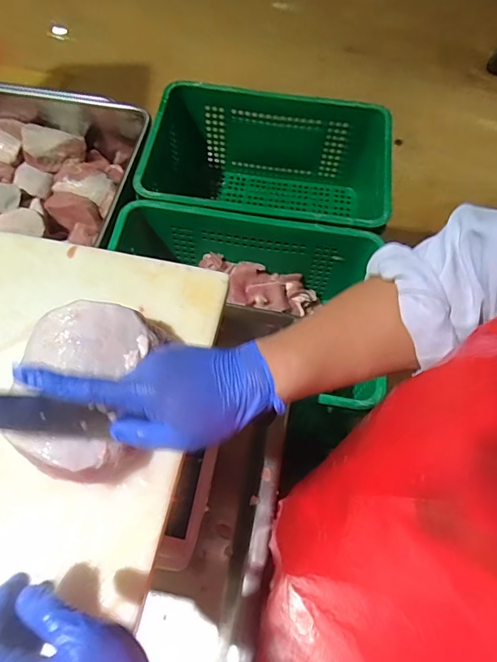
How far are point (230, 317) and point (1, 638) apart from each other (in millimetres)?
460

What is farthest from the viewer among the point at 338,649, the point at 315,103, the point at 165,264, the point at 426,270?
the point at 315,103

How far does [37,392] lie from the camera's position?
31.4 centimetres

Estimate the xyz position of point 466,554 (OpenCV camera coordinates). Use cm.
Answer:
(10.1, 10.4, 20.8)

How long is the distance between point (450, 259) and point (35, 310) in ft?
1.359

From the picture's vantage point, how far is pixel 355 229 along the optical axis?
2.891 ft

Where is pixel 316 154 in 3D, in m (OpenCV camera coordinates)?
(0.176, -0.456, 1.161)

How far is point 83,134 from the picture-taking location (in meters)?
1.199

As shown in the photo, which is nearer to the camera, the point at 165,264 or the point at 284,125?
the point at 165,264

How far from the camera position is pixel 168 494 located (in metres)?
0.403

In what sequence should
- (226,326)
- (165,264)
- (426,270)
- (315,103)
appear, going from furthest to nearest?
(315,103) → (226,326) → (165,264) → (426,270)

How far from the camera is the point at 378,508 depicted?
0.893ft

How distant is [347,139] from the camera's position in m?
1.092

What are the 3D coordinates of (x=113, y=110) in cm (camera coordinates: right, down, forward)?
(-33.4, -54.6, 111.2)

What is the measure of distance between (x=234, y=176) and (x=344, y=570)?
113.3 centimetres

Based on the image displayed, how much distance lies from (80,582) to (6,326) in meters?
0.268

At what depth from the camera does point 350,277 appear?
3.312 feet

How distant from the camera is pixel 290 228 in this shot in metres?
0.891

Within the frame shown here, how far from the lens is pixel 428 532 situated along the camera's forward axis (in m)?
0.232

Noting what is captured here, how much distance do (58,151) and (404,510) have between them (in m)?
1.190

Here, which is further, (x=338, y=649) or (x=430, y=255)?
(x=430, y=255)

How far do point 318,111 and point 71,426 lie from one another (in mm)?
967
